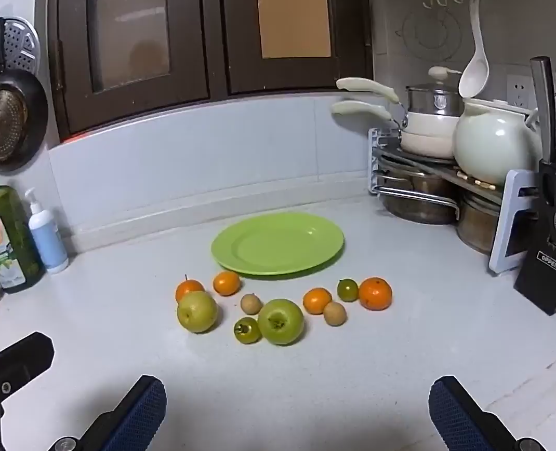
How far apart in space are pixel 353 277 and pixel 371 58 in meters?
0.588

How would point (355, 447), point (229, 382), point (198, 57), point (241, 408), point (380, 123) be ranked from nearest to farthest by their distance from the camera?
point (355, 447)
point (241, 408)
point (229, 382)
point (198, 57)
point (380, 123)

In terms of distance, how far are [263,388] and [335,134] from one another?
58.1cm

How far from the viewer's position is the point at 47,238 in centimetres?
53.0

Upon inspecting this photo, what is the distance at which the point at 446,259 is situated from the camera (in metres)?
0.470

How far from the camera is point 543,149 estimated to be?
288mm

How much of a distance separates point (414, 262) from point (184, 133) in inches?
19.81

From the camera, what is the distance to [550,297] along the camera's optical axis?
310 millimetres

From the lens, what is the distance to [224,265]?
0.472 metres

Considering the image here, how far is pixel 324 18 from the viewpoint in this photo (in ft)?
2.203

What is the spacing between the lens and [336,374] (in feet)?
0.938

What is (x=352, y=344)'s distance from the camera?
322 mm

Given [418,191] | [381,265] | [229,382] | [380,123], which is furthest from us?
[380,123]

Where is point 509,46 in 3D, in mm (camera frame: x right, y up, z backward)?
(451, 398, -451)

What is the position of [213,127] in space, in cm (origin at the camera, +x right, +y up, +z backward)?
(-13.3, 20.7, -63.8)

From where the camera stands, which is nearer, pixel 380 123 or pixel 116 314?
pixel 116 314

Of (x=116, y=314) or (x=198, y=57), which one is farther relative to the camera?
(x=198, y=57)

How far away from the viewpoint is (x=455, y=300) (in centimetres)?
36.9

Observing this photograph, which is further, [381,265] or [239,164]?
[239,164]

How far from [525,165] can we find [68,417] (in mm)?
664

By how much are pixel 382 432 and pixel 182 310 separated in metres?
0.253

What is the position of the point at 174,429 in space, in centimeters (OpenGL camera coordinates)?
(-9.9, -18.1, -23.8)

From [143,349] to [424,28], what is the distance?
0.802m
